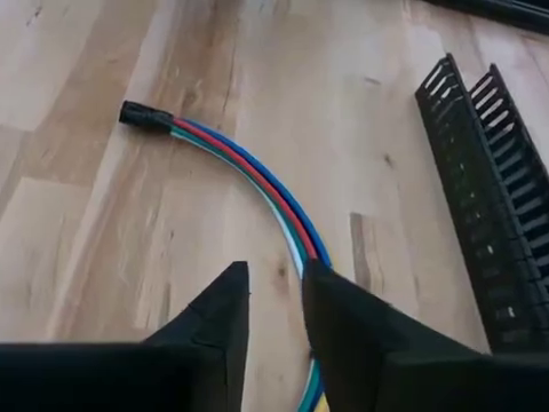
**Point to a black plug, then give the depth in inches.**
(143, 112), 10.2 inches

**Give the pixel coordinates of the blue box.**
This photo doesn't show any blue box.

